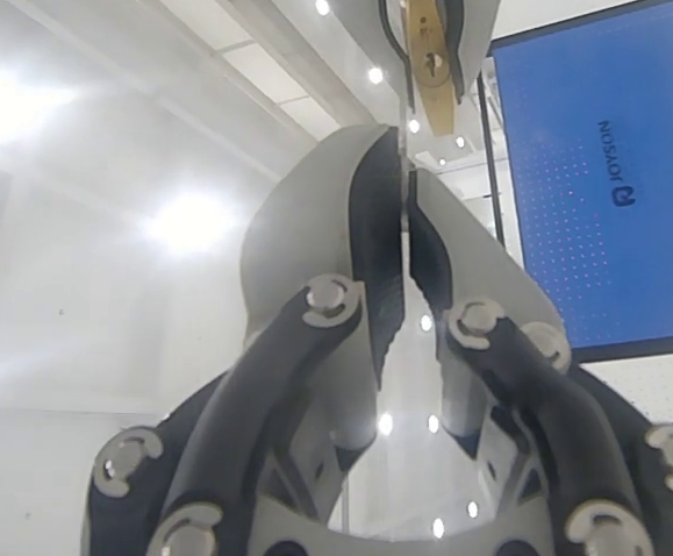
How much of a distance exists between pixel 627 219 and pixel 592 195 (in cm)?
16.5

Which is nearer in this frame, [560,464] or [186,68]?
[560,464]

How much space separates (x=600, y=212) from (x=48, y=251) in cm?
396.9

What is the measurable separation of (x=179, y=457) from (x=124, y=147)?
5139 mm

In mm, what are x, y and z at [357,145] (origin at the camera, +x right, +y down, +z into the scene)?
(4, -28, 117)

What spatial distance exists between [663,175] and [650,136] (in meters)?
0.17

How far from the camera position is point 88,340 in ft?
15.30

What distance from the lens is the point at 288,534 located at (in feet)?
0.23

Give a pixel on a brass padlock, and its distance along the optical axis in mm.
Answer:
(427,69), 158 mm

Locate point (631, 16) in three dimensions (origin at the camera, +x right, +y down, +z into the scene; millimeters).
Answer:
(1300, -1139, 2152)

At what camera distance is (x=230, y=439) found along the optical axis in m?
0.08

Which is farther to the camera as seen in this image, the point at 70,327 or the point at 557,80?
the point at 70,327

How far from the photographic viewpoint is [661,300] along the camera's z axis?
1.92m

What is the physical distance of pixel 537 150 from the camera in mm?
2247

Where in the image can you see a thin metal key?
[406, 227]

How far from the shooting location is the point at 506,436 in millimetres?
85

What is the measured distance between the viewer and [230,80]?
5.51m

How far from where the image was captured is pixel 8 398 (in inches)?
170.70

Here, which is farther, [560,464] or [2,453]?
[2,453]
